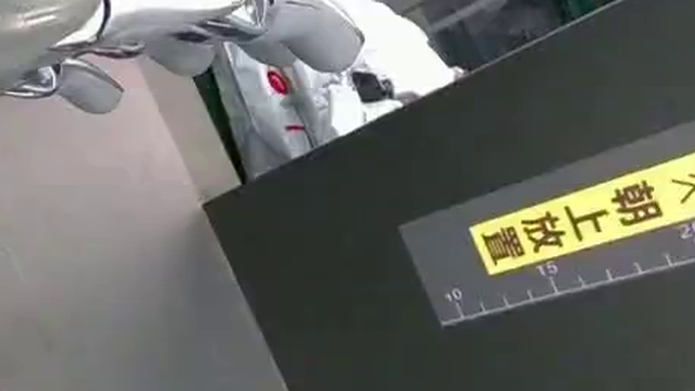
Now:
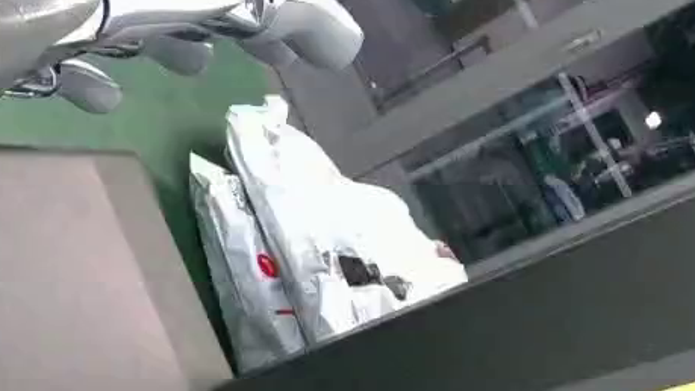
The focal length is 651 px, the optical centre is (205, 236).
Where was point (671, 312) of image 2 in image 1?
[692, 77]
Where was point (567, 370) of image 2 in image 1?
[577, 146]
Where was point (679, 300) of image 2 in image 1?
out of view
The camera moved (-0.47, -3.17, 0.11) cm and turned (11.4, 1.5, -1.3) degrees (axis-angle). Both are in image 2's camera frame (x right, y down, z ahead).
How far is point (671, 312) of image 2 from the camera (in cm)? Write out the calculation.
Same point in image 1: (692, 77)
Lens distortion: too large to triangulate
Estimated depth ≈ 21.9 cm
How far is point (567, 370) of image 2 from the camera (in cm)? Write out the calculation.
Same point in image 1: (577, 146)
Lens distortion: small
With the camera's turn undone = (577, 146) rotated by (-11.4, -1.5, 1.3) degrees = (553, 285)
Parallax in y = 285 - 370 = -85 px
Pixels from centre = 285 - 236 = 49 px
Depth = (focal length · move down - pixels from centre · move ahead) / parallax = (651 · (-3.17) - 49 · 0.11) / (-85) = (-2063.67 - 5.39) / (-85) = -2069.06 / (-85) = 24.3 cm
